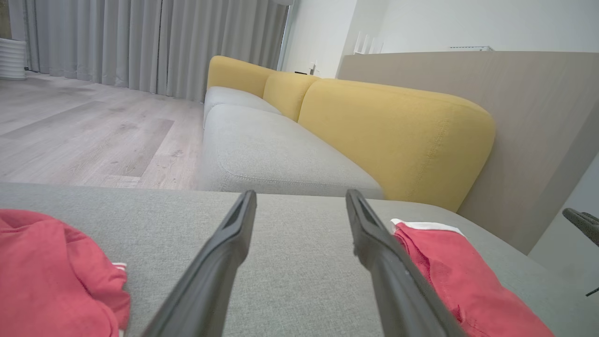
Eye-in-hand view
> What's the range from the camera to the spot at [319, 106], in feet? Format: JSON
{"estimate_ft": 5}
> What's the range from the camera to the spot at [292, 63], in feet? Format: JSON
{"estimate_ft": 9}
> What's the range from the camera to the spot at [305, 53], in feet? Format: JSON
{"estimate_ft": 8}
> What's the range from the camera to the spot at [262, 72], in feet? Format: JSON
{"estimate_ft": 8}
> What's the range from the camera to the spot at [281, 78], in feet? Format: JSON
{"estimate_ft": 7}
